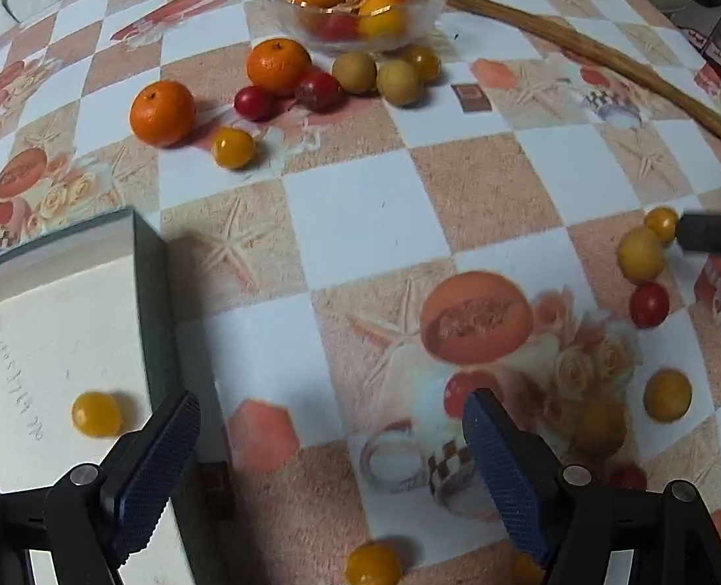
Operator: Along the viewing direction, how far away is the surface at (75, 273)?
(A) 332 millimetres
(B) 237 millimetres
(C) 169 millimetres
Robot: C
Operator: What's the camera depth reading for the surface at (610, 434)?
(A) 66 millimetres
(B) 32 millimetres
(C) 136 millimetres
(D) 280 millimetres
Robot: C
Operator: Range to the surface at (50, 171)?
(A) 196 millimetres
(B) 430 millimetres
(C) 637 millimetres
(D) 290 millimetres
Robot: A
